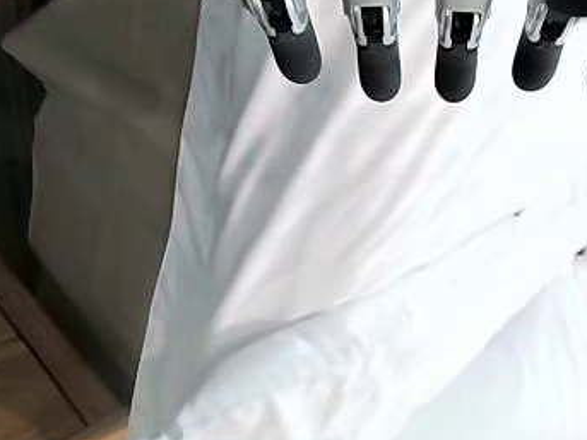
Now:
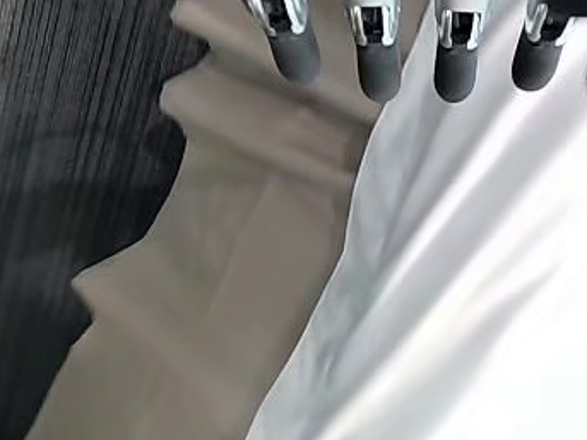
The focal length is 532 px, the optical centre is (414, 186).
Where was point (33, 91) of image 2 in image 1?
out of view
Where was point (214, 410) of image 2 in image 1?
[165, 143]
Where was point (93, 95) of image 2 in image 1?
out of view
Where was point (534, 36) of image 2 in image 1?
on the gripper
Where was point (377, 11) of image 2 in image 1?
on the gripper
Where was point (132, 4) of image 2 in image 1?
out of view
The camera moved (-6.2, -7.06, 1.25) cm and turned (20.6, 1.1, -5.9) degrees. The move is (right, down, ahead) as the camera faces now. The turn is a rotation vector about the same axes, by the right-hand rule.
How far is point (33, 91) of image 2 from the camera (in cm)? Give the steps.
In image 1: out of view, so can't triangulate
Depth by eye ≈ 55.6 cm
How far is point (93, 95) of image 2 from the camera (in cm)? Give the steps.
In image 1: out of view, so can't triangulate
Depth by eye ≈ 60.1 cm
